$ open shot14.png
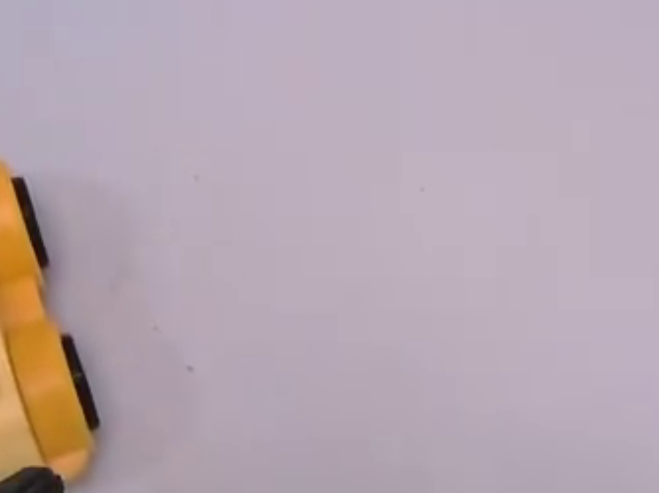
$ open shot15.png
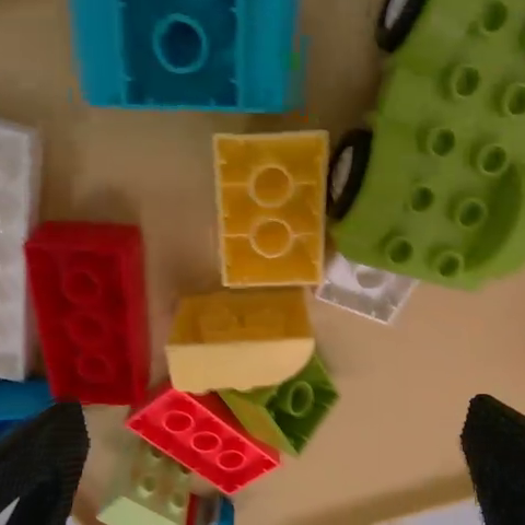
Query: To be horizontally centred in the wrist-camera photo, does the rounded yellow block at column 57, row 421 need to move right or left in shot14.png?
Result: right
